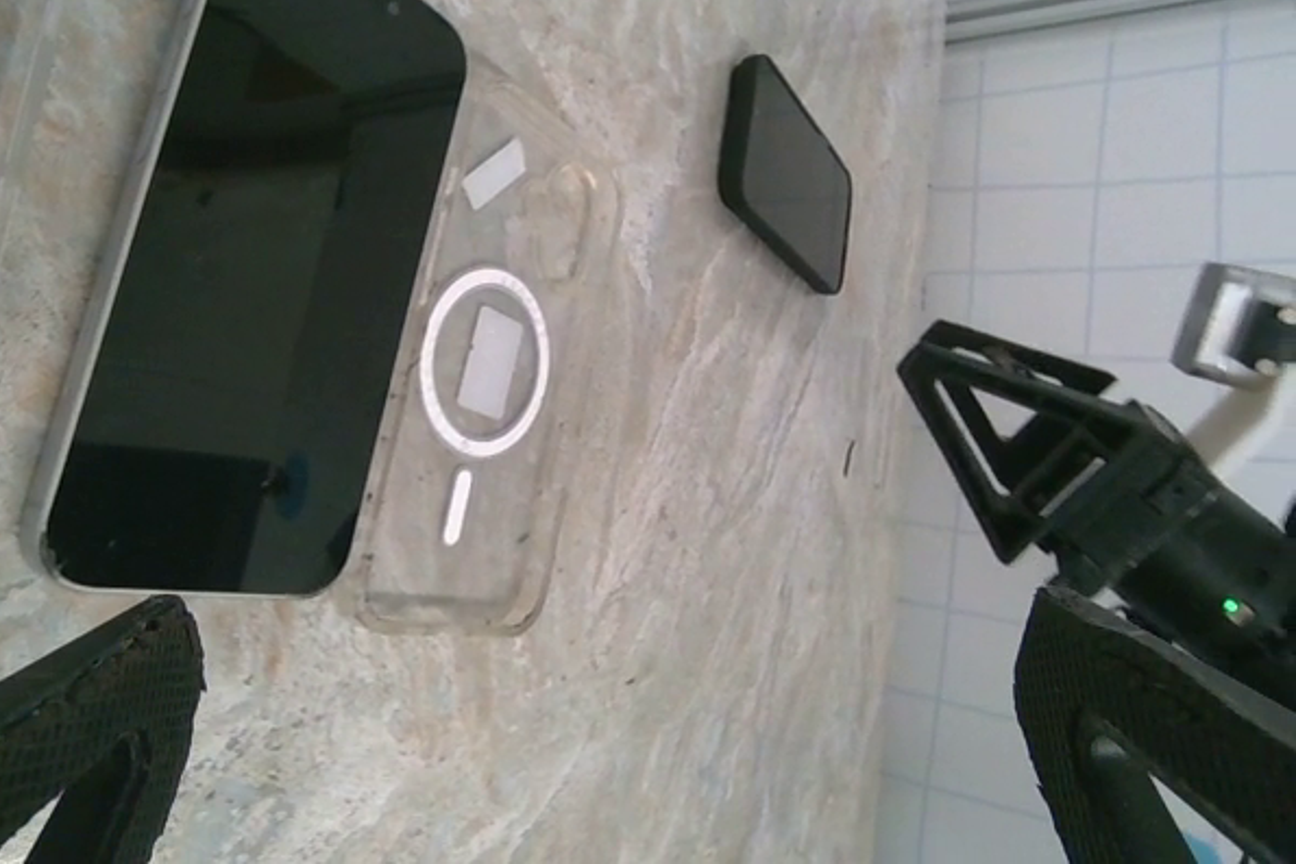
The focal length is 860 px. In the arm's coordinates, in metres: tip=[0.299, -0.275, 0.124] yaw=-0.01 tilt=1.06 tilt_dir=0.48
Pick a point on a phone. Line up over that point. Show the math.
Phone: pixel (203, 462)
Spot straight below the gripper: (104, 512)
Error right in the picture ~ 0.020 m
Error up in the picture ~ 0.006 m
Picture right, in the arm's axes = (cos(yaw), sin(yaw)) = (cos(-0.01), sin(-0.01)) = (1.000, -0.010)
Picture up, in the arm's axes = (-sin(yaw), cos(yaw)) = (0.010, 1.000)
Move = error right * picture right + error up * picture up = 0.020 * (1.000, -0.010) + 0.006 * (0.010, 1.000) = (0.020, 0.006) m
Goal = tip + move = (0.299, -0.275) + (0.020, 0.006) = (0.319, -0.269) m
Distance to move = sqrt(0.020**2 + 0.006**2) = 0.021 m
Already lined up (within 0.02 m)? 0.021 >= 0.02, so no
